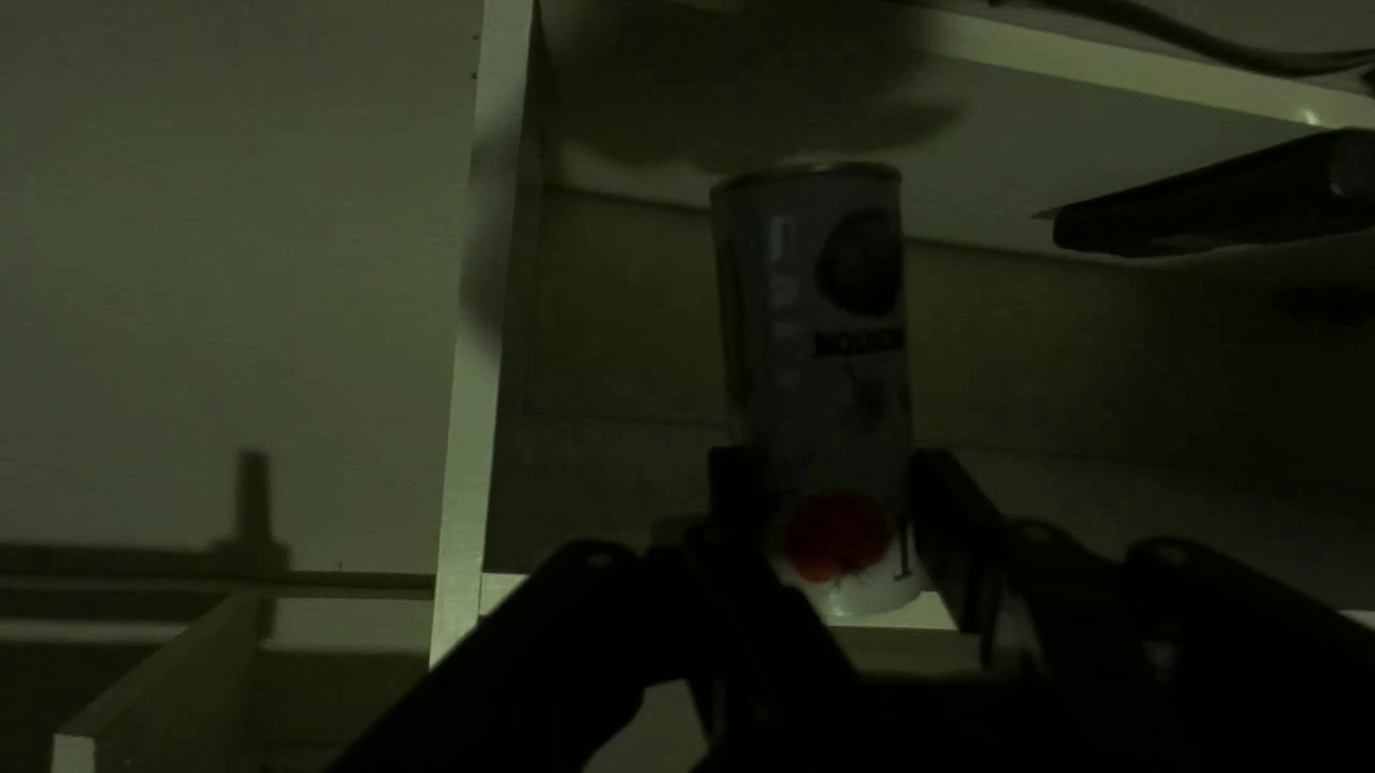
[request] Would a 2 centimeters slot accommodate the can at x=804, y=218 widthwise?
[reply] nope
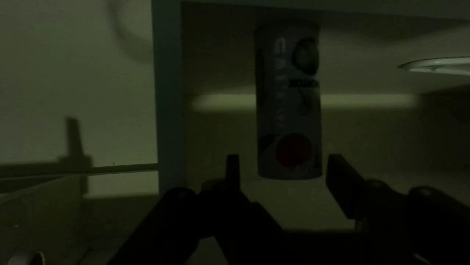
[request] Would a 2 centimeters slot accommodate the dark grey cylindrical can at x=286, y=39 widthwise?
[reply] nope
